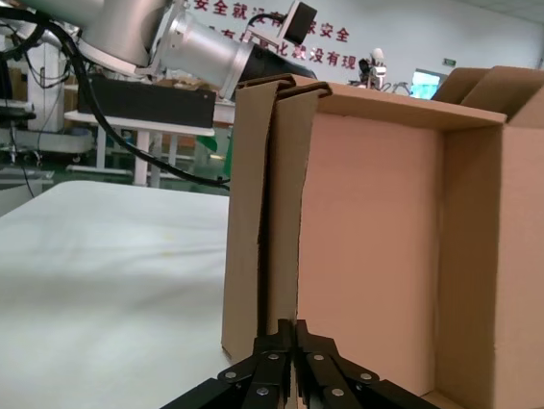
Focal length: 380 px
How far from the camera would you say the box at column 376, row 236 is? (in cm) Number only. 25.6
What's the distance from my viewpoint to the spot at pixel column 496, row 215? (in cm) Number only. 24.7
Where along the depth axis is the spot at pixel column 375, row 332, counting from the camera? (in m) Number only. 0.259
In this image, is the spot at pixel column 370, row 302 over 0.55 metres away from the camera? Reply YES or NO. NO.
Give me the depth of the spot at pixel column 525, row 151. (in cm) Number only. 24.7
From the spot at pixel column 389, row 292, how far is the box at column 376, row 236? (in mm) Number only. 42
